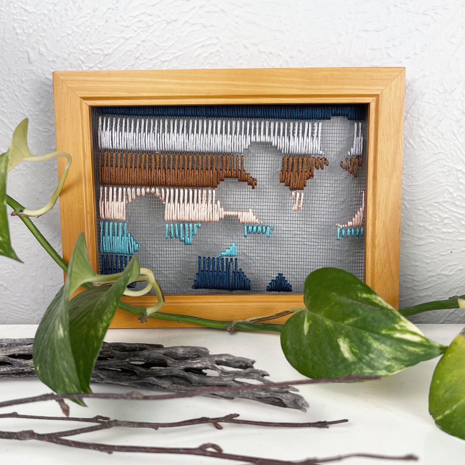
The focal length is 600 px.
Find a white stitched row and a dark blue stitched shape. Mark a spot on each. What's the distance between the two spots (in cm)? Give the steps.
White stitched row: at (206, 134), depth ≈ 40.8 cm
Dark blue stitched shape: at (243, 111), depth ≈ 40.4 cm
Offset in the image plane ≈ 3.0 cm
Depth offset = 40.8 - 40.4 = 0.4 cm
Total distance = sqrt(offset in the image plane^2 + depth offset^2) = sqrt(3.0^2 + 0.4^2) = 3.0 cm
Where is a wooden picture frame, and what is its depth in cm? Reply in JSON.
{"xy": [237, 92], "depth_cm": 39.5}
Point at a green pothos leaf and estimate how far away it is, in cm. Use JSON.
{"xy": [76, 327], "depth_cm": 30.1}
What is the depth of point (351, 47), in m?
0.410
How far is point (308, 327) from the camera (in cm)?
32.5
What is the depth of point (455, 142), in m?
0.418
